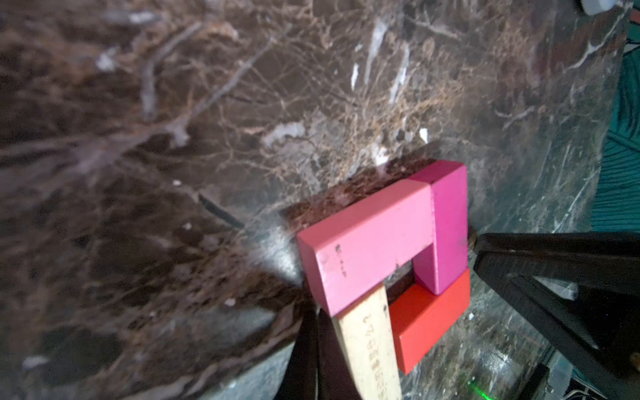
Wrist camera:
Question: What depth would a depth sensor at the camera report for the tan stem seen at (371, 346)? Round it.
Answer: Approx. 0.10 meters.

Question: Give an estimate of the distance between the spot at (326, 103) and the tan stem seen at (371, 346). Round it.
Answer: Approx. 0.10 meters.

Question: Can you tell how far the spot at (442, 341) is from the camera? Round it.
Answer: Approx. 0.17 meters.

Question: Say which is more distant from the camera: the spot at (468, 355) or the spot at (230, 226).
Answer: The spot at (468, 355).

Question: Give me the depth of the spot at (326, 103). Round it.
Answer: Approx. 0.08 meters.

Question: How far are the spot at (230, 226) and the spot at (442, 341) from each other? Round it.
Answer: Approx. 0.18 meters.

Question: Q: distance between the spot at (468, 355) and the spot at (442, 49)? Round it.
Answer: Approx. 0.23 meters.

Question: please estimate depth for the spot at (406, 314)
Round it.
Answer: Approx. 0.12 meters.

